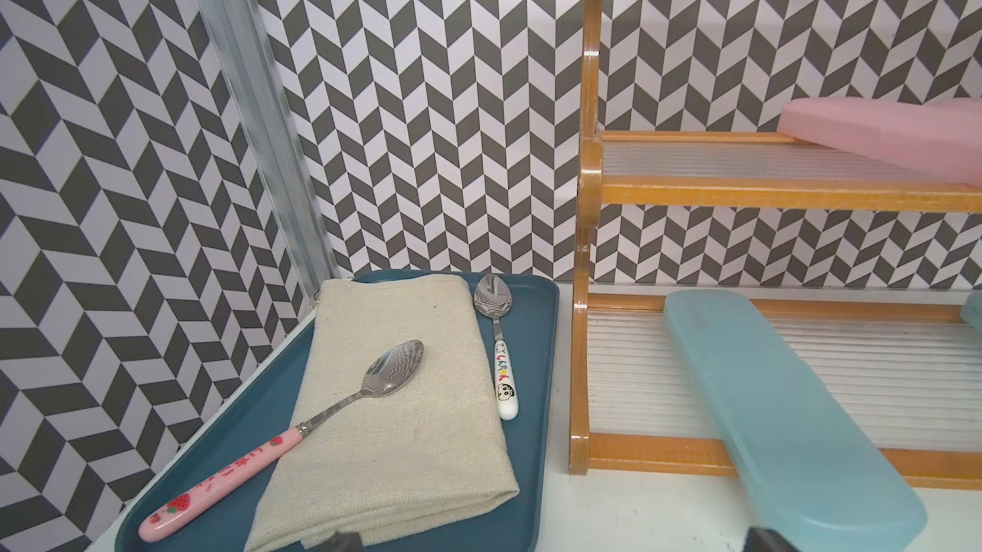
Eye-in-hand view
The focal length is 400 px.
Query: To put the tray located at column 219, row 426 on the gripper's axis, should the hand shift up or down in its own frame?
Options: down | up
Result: down
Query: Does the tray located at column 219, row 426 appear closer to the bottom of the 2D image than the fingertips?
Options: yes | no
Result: no
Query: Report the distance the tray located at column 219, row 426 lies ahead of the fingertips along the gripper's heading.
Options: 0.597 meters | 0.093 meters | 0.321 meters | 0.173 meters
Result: 0.173 meters
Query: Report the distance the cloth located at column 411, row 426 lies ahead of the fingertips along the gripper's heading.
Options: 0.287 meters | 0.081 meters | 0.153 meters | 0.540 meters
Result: 0.153 meters
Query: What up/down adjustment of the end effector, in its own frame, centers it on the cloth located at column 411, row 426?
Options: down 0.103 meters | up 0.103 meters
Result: down 0.103 meters
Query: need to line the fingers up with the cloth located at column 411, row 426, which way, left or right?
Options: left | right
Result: left
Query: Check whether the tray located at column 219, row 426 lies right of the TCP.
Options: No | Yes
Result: No
